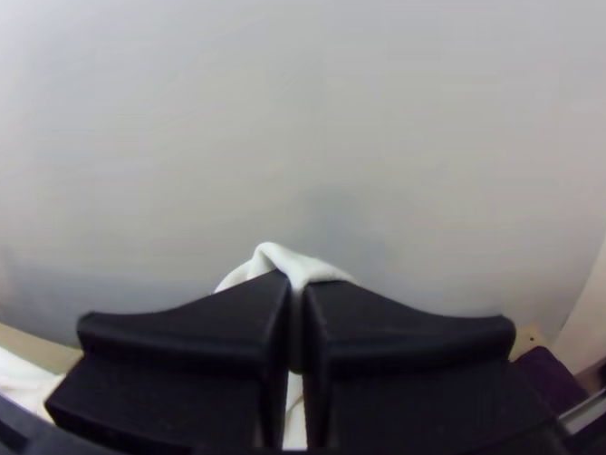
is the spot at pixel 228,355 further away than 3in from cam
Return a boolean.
False
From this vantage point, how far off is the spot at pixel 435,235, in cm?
Approximately 41.7cm.
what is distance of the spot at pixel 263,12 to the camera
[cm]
The camera is 27.1cm from the spot at pixel 263,12.
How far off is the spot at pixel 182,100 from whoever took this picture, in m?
About 0.322m from the camera.
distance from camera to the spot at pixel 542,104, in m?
Estimated at 0.311m.
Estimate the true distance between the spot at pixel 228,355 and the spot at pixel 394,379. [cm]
It's about 2.4cm.
